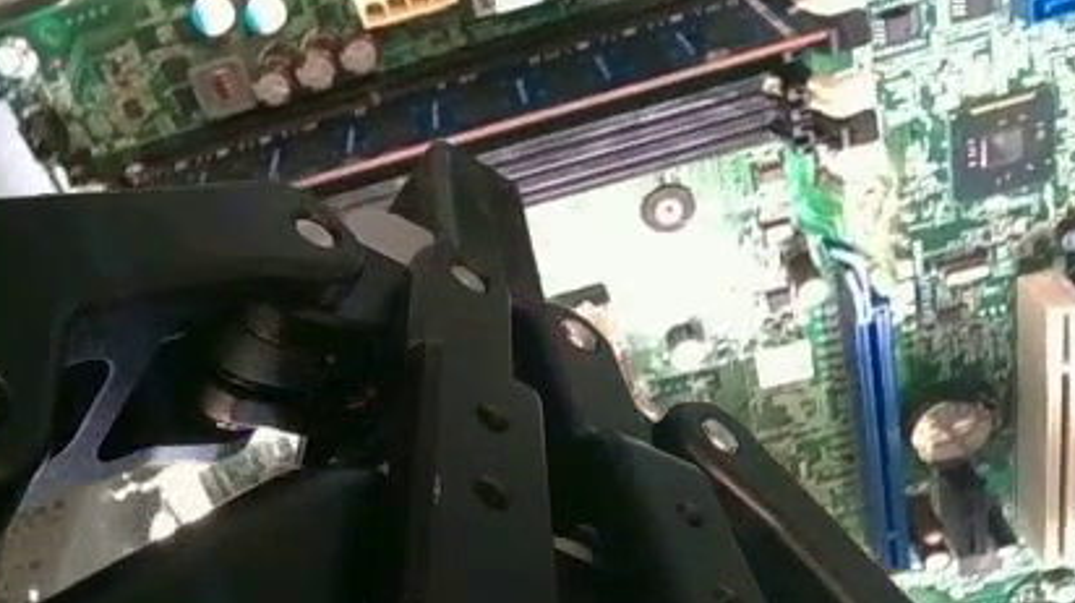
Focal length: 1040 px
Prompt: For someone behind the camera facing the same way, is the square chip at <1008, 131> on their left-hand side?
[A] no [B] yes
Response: [A] no

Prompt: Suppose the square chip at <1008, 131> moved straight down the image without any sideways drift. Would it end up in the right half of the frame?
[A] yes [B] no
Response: [A] yes

